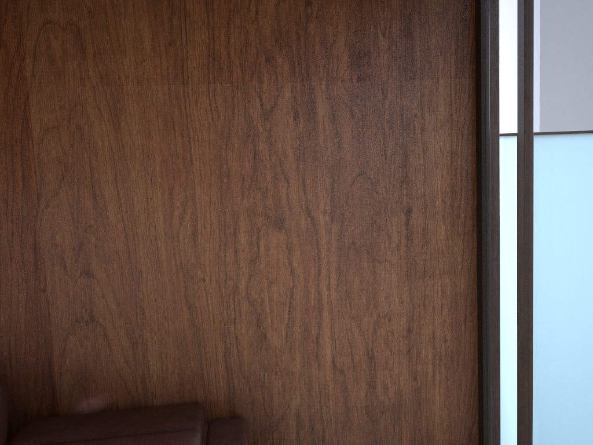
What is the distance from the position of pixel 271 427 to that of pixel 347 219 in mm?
885

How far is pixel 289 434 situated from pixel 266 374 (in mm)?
270

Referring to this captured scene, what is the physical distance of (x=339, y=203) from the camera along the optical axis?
201 cm

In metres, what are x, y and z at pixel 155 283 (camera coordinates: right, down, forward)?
(-0.56, 0.22, 1.94)

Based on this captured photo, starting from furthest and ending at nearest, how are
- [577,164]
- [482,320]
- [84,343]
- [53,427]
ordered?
[482,320], [84,343], [53,427], [577,164]

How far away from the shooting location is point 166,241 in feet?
6.33

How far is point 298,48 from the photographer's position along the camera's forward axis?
1.93 m

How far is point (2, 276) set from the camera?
1864mm

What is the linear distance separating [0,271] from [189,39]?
3.56 feet

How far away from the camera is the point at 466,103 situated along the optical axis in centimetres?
204

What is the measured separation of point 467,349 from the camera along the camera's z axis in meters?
2.14

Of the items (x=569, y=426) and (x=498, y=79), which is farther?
(x=498, y=79)

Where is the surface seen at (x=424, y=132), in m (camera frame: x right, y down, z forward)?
(0.47, -0.36, 2.02)

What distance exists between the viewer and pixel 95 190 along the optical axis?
6.16 ft

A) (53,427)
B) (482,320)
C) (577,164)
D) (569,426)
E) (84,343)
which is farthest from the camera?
(482,320)

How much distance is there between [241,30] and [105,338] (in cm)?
126

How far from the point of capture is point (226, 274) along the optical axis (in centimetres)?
197

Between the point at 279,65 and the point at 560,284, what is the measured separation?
4.03ft

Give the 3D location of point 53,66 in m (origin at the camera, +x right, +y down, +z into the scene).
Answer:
(-0.89, -0.56, 1.82)

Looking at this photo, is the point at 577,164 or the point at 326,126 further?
the point at 326,126

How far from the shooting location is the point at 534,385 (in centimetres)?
176

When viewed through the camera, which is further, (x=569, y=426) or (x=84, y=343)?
(x=84, y=343)

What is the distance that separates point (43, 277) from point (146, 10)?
1.04m
